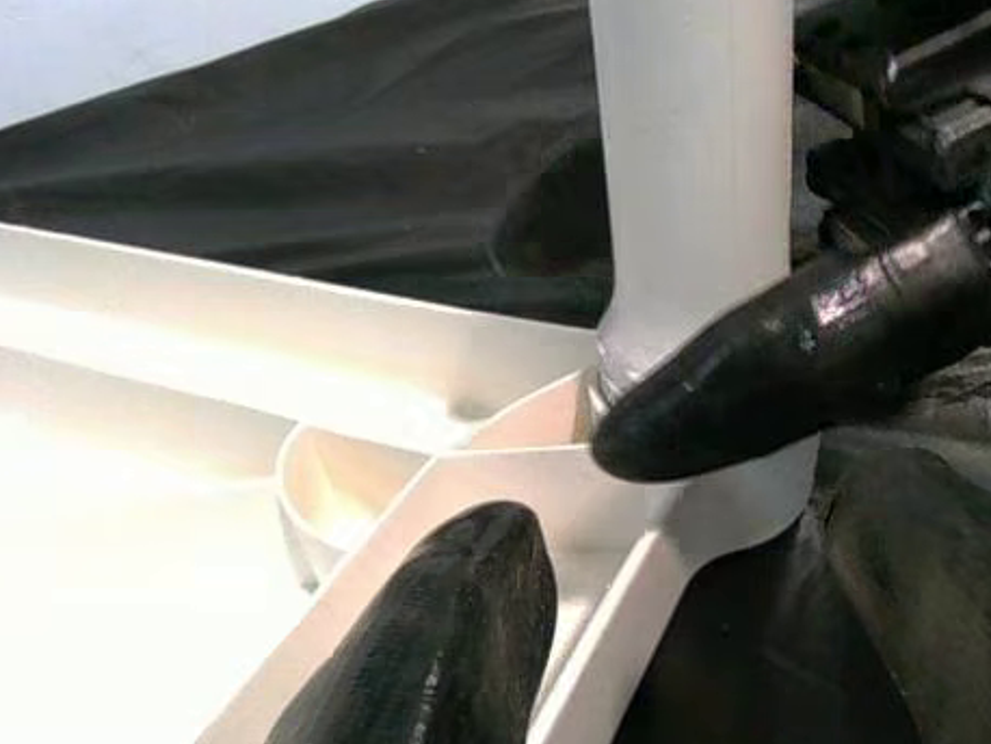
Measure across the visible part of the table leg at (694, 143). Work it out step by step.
Actual span ≈ 3.4 cm
Opposite edges: (604, 143), (790, 143)
Apparent span = 790 − 604 = 186 px
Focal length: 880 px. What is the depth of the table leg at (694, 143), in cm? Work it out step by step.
Depth = focal length × actual span / apparent span = 880 × 3.4 / 186 = 16.1 cm
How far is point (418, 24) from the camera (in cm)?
52.3
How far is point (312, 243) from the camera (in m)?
0.33
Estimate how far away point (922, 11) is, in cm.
15.7
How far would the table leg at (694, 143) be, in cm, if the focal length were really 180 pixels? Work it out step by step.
Depth = focal length × actual span / apparent span = 180 × 3.4 / 186 = 3.3 cm
